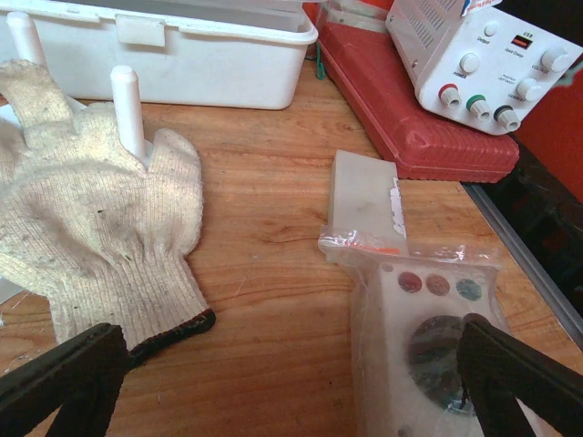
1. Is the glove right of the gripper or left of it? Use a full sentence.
To bring the tool in line with the glove, nudge it left.
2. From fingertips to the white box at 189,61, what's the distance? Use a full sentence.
The white box at 189,61 is located 0.243m from the end effector's fingertips.
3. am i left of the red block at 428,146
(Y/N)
Y.
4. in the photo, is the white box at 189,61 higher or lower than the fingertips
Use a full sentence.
In the photo, the white box at 189,61 appears higher than the fingertips.
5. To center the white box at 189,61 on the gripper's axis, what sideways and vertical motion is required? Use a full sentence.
Aligning the claw with the white box at 189,61 in the gripper's frame takes 0.081m to the left and 0.057m up.
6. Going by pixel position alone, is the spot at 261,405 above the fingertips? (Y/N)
N.
